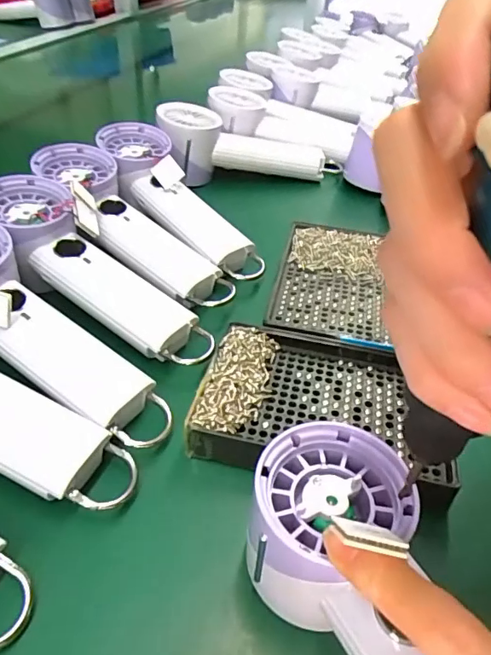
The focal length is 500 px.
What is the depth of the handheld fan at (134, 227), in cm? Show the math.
Endpoints: (50, 145), (204, 306)
Actual size: about 16.7 cm
Apparent size = sqrt((204 - 50)^2 + (306 - 145)^2) = 223 px
Depth = focal length * actual size / apparent size = 500 * 16.7 / 223 = 37.4 cm
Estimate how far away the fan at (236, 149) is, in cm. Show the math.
Endpoints: (157, 107), (340, 172)
Actual size: about 19.8 cm
Apparent size = sqrt((340 - 157)^2 + (172 - 107)^2) = 194 px
Depth = focal length * actual size / apparent size = 500 * 19.8 / 194 = 51.0 cm
